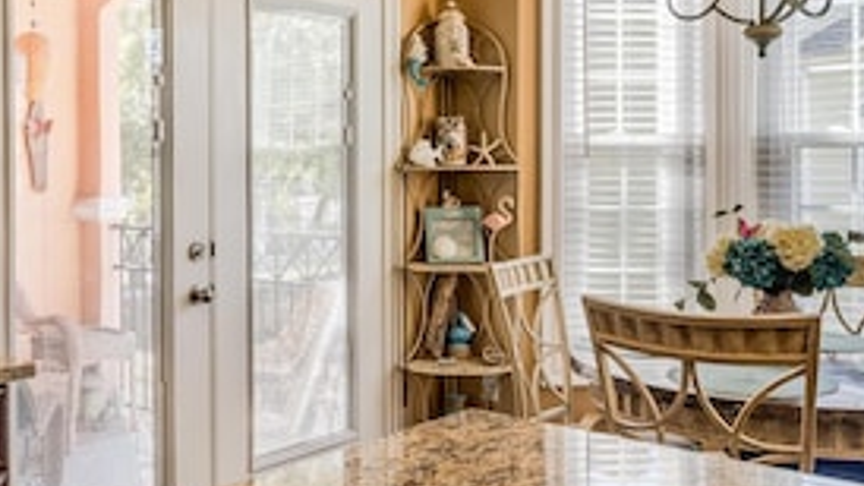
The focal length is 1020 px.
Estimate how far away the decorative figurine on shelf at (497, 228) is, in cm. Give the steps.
Opposite edges: (514, 197), (487, 259)
True size ≈ 27.8 cm
Apparent size = √((514 - 487)² + (259 - 197)²) = 68 px
Depth = focal length · true size / apparent size = 1020 · 27.8 / 68 = 417.0 cm
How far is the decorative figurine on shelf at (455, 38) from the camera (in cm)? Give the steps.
Opposite edges: (448, 0), (455, 68)
True size ≈ 28.2 cm
Apparent size = √((455 - 448)² + (68 - 0)²) = 68 px
Depth = focal length · true size / apparent size = 1020 · 28.2 / 68 = 423.0 cm
